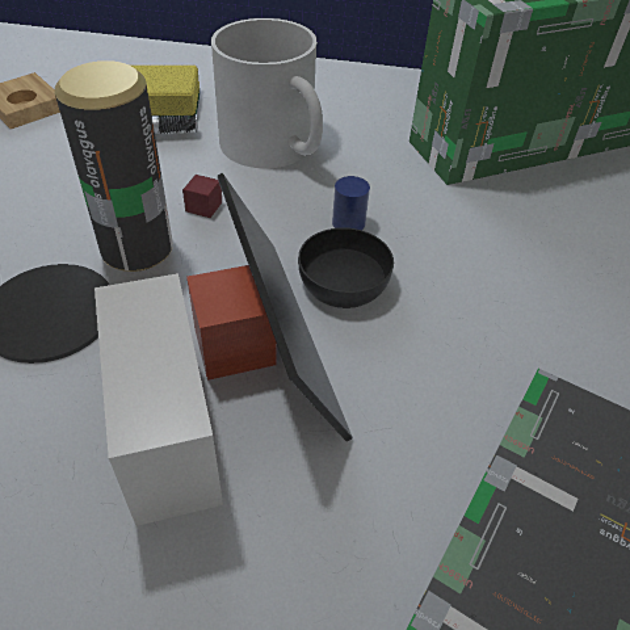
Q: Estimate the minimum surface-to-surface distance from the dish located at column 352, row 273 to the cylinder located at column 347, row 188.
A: 20 millimeters
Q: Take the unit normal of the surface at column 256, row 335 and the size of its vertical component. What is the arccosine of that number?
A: 90°
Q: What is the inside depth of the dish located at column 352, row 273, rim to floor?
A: 17 millimeters
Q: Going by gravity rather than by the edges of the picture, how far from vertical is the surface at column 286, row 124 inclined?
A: 0°
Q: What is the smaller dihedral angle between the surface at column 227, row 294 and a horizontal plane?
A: 0°
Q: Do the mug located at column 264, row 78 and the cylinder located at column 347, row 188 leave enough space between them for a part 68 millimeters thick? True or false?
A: false
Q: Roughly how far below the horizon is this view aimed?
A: 47°
